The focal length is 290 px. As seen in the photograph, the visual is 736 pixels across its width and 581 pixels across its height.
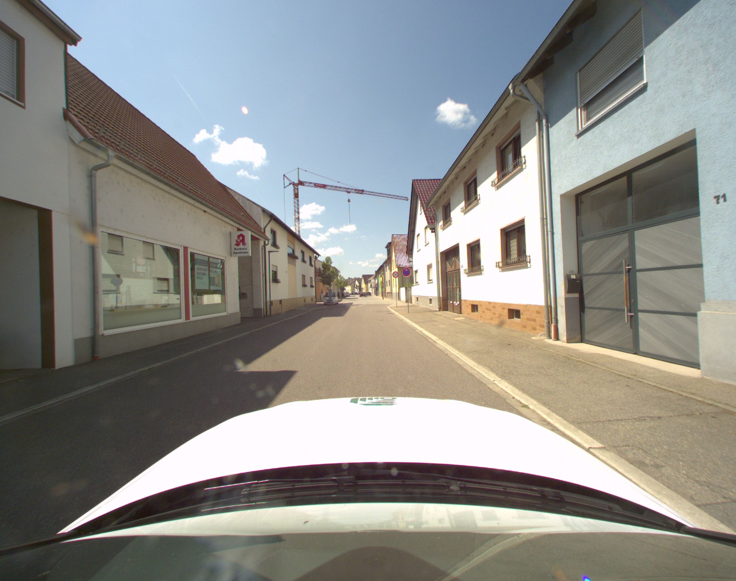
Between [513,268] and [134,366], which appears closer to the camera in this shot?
[134,366]

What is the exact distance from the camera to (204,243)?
12033 millimetres

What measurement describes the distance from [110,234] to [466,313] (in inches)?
521

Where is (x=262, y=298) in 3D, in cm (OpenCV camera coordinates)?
(-693, 53, 1868)

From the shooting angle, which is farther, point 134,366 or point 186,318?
point 186,318

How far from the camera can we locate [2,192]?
5.32 metres

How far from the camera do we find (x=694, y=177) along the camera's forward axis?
13.6 feet

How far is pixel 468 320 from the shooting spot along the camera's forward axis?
1254 cm

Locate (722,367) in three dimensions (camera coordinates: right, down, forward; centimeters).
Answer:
(481, 103, 385)

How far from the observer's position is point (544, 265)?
7448 mm

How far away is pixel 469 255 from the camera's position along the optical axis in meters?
13.2

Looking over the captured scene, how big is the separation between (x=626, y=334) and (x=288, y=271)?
76.9ft

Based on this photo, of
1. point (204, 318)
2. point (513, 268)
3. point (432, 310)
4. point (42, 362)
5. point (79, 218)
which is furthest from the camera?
point (432, 310)

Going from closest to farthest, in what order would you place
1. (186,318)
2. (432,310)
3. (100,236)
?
1. (100,236)
2. (186,318)
3. (432,310)

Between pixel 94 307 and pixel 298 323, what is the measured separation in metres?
8.73

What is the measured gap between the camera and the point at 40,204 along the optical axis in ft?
19.4

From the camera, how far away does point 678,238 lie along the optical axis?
15.2 ft

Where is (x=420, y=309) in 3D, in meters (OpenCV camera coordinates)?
(3.85, 1.39, 20.81)

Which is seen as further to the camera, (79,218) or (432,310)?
(432,310)

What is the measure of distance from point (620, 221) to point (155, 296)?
14.2m

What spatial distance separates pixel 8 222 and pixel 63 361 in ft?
10.4

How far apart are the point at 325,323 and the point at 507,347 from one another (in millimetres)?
9159

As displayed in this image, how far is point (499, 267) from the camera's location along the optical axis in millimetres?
9885
